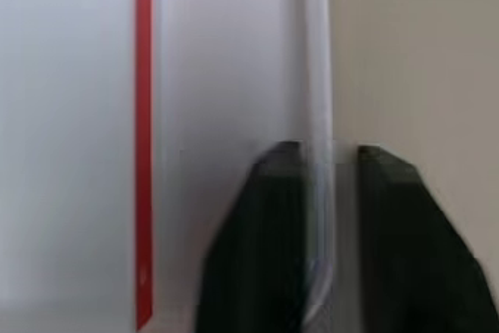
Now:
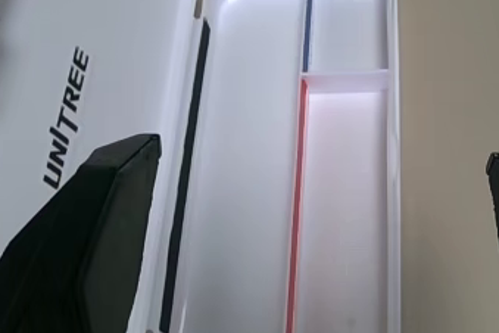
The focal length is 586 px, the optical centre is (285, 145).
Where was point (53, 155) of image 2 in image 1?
out of view
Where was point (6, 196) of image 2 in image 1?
out of view
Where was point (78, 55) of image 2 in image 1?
out of view
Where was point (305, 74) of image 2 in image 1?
out of view
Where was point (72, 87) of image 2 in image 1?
out of view
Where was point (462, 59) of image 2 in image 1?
out of view
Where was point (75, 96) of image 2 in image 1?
out of view
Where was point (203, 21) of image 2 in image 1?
out of view
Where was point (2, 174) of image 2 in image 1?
out of view
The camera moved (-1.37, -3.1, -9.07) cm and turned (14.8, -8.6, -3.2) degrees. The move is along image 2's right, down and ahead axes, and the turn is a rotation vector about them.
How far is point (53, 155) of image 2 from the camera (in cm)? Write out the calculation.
In image 1: out of view, so can't triangulate
Estimated depth ≈ 20.1 cm
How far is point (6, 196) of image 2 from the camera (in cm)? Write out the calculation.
In image 1: out of view, so can't triangulate
Estimated depth ≈ 18.4 cm
